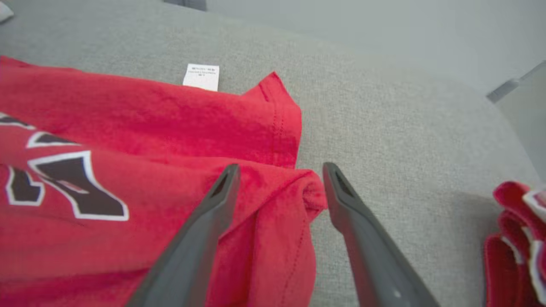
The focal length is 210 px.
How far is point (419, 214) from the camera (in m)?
0.159
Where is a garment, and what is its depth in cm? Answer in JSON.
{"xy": [127, 119], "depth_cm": 13.0}
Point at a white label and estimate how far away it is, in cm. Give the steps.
Pixel: (201, 76)
Edge pixels: (185, 73), (218, 78)
Span in pixels = √((218 − 185)² + (78 − 73)²) = 33 px
Real span ≈ 2.7 cm
Depth = focal length × real span / span in pixels = 210 × 2.7 / 33 = 17.2 cm
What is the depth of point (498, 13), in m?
0.450
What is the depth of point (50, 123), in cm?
12.4
